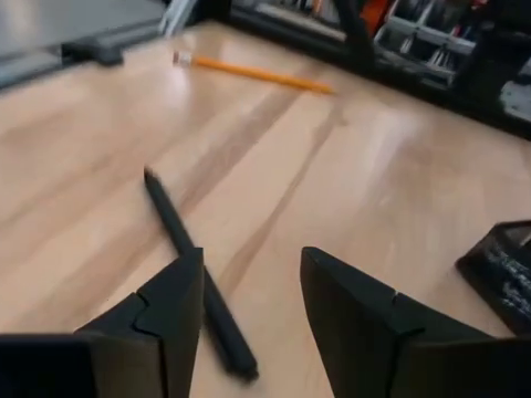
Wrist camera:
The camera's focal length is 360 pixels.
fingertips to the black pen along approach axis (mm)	29
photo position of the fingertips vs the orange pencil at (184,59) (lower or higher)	lower
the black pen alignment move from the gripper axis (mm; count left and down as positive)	[4, 59]
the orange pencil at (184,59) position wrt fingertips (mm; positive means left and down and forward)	[46, -64, 325]
